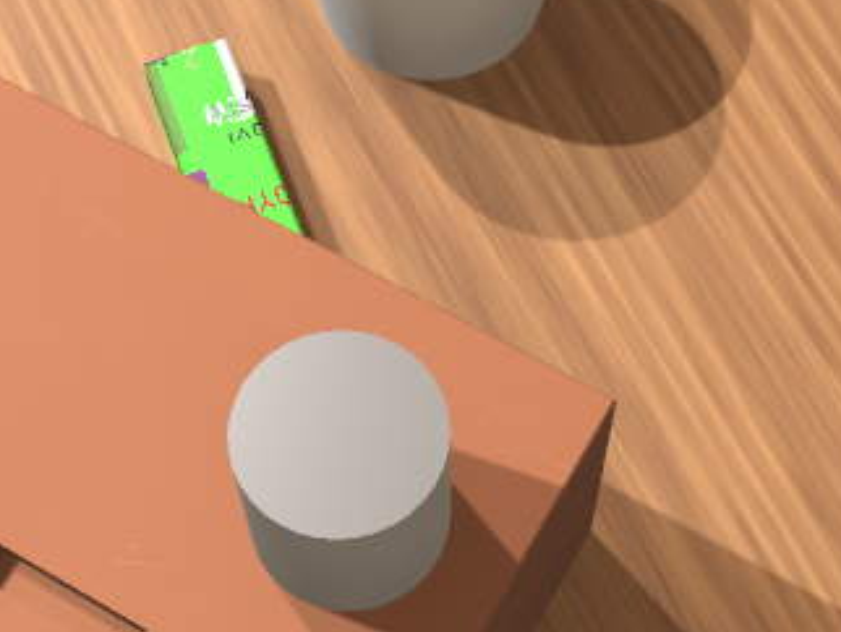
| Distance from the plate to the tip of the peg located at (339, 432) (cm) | 3.8 |
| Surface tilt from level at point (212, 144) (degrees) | 0 |
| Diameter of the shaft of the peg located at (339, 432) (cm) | 3.4 |
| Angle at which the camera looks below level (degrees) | 66 |
